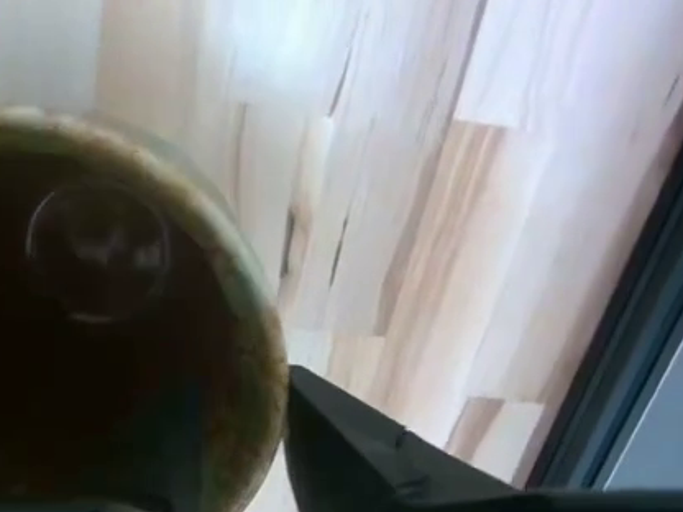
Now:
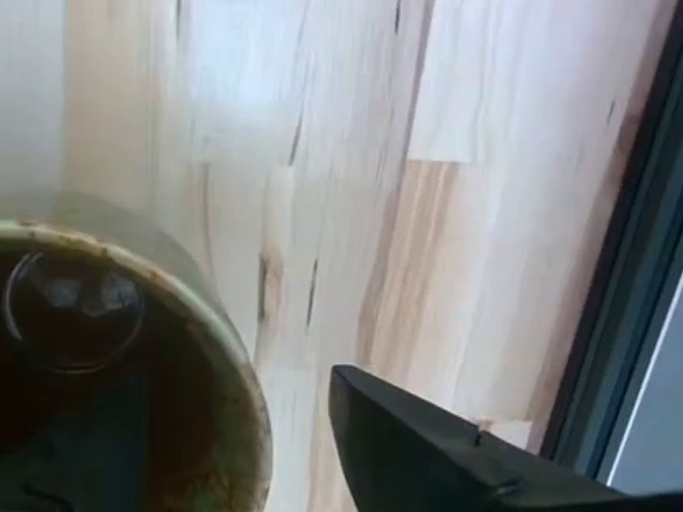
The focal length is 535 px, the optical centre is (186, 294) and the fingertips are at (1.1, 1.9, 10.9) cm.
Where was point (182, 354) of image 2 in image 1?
[202, 298]
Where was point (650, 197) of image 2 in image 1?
out of view
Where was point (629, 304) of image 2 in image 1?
[662, 293]
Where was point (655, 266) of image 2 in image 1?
out of view
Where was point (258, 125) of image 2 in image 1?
[301, 69]
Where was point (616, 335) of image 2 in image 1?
[645, 323]
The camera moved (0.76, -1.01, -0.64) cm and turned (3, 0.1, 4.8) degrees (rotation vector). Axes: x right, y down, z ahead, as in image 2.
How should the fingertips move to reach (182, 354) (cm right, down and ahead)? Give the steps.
In image 1: (202, 298)
Lens distortion: small
Corrected for the turn = (202, 298) rotated by (-3, -0.1, -4.8) degrees = (203, 325)
Parallax in y = 325 - 354 = -29 px
Pixels from centre = 325 - 294 = 31 px
Depth = (focal length * move down - pixels from centre * move ahead) / parallax = (535 * (-1.01) - 31 * (-0.64)) / (-29) = (-540.35 - (-19.84)) / (-29) = -520.51 / (-29) = 17.9 cm
Right of the camera = (x - centre x) * depth / focal length = (182 - 186) * 17.9 / 535 = -0.1 cm
Down from the camera = (y - centre y) * depth / focal length = (354 - 294) * 17.9 / 535 = 2.0 cm
Offset = (right, down, depth) - fingertips = (-0.1, 2.0, 17.9) - (1.1, 1.9, 10.9) = (-1.2, 0.1, 7.0) cm
Would closing now pinch that exact spot? no
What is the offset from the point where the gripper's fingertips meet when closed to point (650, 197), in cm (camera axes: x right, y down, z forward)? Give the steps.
In image 1: out of view, so can't triangulate
Estimated depth: about 21.5 cm
Right of the camera: about 18.9 cm
Down from the camera: about -4.0 cm
Offset = (right, down, depth) - fingertips = (18.9, -4.0, 21.5) - (1.1, 1.9, 10.9) = (17.8, -5.9, 10.6) cm
Would closing now pinch that exact spot? no
